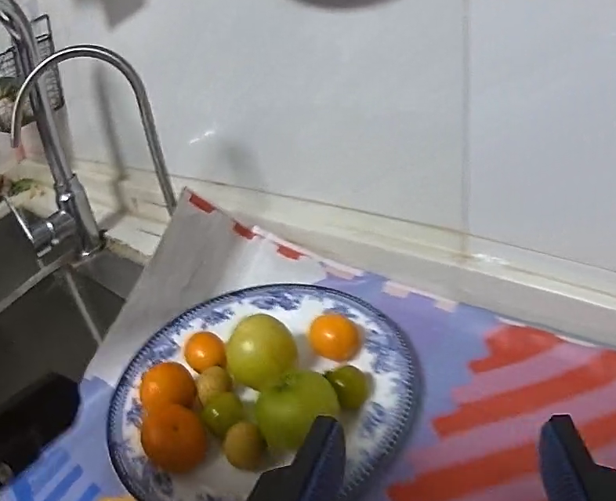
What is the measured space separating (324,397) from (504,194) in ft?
0.568

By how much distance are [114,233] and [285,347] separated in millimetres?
402

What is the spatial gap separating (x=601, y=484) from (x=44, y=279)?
2.192 feet

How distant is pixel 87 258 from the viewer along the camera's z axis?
0.601 metres

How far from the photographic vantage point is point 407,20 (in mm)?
282

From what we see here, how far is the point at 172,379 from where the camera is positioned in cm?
30.1

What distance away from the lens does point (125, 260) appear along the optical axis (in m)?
0.566

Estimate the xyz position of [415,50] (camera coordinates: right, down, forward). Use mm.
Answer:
(63, -130, 289)

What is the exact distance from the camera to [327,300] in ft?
1.246

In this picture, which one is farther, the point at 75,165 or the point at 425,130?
the point at 75,165

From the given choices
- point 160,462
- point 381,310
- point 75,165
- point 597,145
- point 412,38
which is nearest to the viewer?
point 597,145

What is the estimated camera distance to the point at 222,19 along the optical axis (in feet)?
1.269

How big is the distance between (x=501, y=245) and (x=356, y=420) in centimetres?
15.7

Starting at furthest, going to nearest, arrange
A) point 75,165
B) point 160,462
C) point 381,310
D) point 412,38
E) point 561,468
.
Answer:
1. point 75,165
2. point 381,310
3. point 412,38
4. point 160,462
5. point 561,468

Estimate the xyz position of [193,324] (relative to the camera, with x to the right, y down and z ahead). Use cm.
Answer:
(-9.6, 5.7, 38.7)

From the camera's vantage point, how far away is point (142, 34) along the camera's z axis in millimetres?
473

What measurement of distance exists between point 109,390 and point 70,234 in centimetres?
27.3

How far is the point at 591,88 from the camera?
0.741 ft

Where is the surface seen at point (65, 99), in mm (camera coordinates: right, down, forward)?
(-404, -241, 685)

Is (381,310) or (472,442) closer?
(472,442)

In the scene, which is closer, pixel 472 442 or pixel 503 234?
pixel 472 442

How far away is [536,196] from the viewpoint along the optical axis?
0.927ft

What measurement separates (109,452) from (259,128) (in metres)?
0.287
